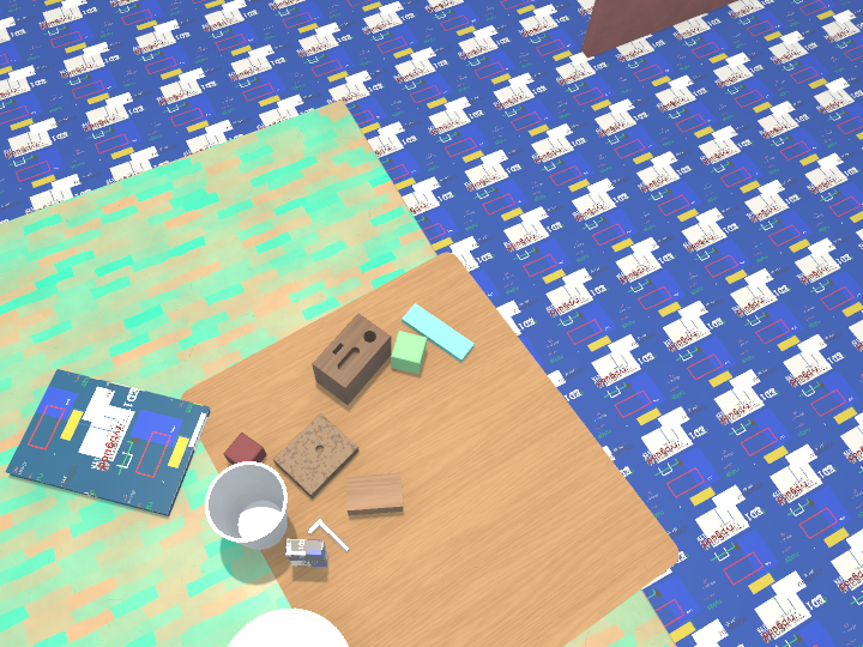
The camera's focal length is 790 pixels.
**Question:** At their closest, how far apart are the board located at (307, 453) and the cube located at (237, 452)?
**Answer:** 0.5 inches

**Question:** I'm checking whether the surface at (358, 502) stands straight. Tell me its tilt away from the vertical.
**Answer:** 89 deg

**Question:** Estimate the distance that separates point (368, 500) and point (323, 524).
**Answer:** 2.1 inches

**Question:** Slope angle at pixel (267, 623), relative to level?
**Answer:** 46 deg

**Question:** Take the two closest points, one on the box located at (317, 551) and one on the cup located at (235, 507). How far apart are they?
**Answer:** 0.4 inches

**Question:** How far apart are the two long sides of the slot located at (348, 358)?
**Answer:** 0.4 inches

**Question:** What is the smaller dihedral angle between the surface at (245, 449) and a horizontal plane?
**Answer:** 0 deg

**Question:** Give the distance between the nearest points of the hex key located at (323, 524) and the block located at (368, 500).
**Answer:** 0.9 inches

